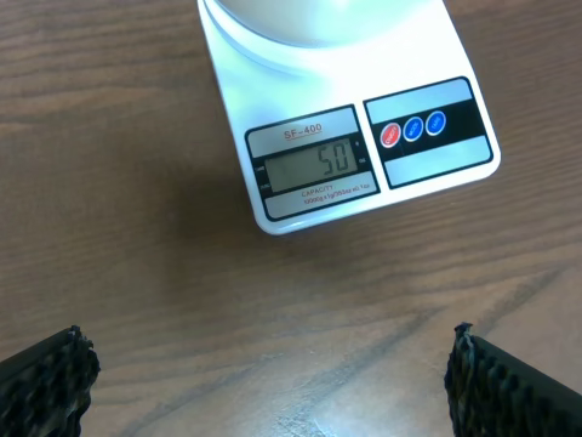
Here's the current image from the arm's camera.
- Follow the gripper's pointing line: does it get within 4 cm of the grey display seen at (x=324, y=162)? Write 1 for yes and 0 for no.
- 1
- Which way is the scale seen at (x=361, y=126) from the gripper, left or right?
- Right.
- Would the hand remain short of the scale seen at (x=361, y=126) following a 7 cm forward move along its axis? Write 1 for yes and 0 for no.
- 1
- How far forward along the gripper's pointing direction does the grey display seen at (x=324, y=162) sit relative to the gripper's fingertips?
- 148 mm.
